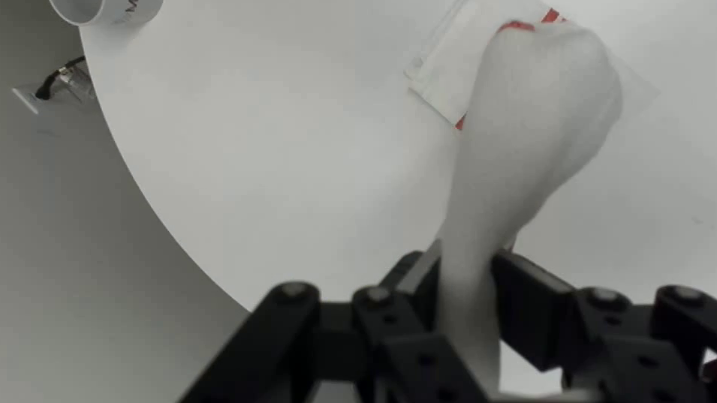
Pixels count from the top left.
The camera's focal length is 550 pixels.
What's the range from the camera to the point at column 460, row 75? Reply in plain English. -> Relative to the camera, the point at column 460, row 75 sits at a depth of 569mm.
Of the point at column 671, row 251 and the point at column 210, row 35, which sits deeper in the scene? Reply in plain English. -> Of the point at column 671, row 251 and the point at column 210, row 35, the camera is farther from the point at column 210, row 35.
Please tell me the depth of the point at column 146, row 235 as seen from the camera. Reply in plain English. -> The point at column 146, row 235 is at a depth of 1110mm.
